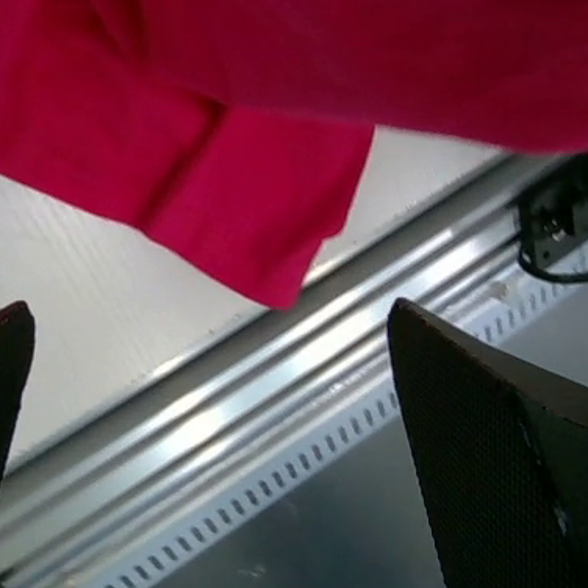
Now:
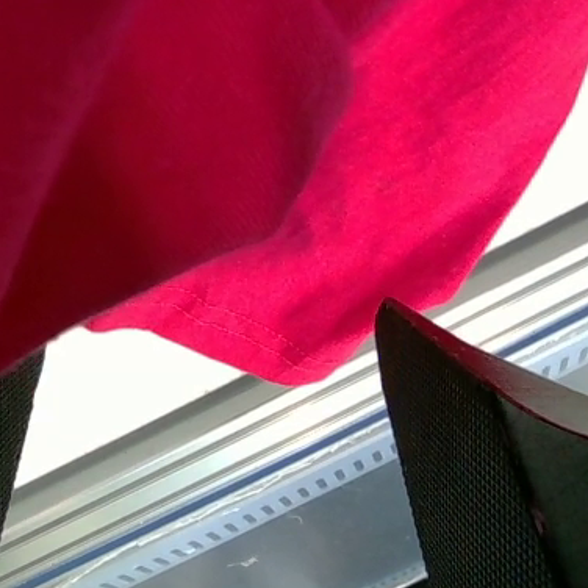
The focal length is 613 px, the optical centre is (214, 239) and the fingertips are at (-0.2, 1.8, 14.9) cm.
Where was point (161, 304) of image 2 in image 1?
[187, 232]
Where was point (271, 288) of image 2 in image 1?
[247, 224]
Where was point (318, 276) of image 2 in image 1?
[270, 216]
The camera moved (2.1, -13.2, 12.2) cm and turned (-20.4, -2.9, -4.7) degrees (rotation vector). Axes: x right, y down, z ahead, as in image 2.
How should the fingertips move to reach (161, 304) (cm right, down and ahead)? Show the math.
Match in image 1: (187, 232)
Lens distortion: small
Corrected for the turn = (187, 232) rotated by (20.4, 2.9, 4.7) degrees = (228, 2)
Parallax in y = 2 - 304 = -302 px
Pixels from centre = 2 - 239 = -237 px
Depth = (focal length · move down - pixels from centre · move ahead) / parallax = (613 · (-13.2) - (-237) · 12.2) / (-302) = (-8091.6 - (-2891.4)) / (-302) = -5200.2 / (-302) = 17.2 cm
Right of the camera = (x - centre x) · depth / focal length = (161 - 214) · 17.2 / 613 = -1.5 cm
Down from the camera = (y - centre y) · depth / focal length = (304 - 239) · 17.2 / 613 = 1.8 cm
Offset = (right, down, depth) - fingertips = (-1.5, 1.8, 17.2) - (-0.2, 1.8, 14.9) = (-1.3, 0.0, 2.3) cm
Between the fingers? maybe
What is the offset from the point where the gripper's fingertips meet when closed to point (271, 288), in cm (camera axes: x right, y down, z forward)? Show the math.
Match in image 1: (247, 224)
Lens distortion: small
Corrected for the turn = (247, 224) rotated by (20.4, 2.9, 4.7) degrees = (293, -2)
Parallax in y = -2 - 288 = -290 px
Pixels from centre = -2 - 239 = -241 px
Depth = (focal length · move down - pixels from centre · move ahead) / parallax = (613 · (-13.2) - (-241) · 12.2) / (-290) = (-8091.6 - (-2940.2)) / (-290) = -5151.4 / (-290) = 17.8 cm
Right of the camera = (x - centre x) · depth / focal length = (271 - 214) · 17.8 / 613 = 1.7 cm
Down from the camera = (y - centre y) · depth / focal length = (288 - 239) · 17.8 / 613 = 1.4 cm
Offset = (right, down, depth) - fingertips = (1.7, 1.4, 17.8) - (-0.2, 1.8, 14.9) = (1.9, -0.4, 2.9) cm
Between the fingers? no
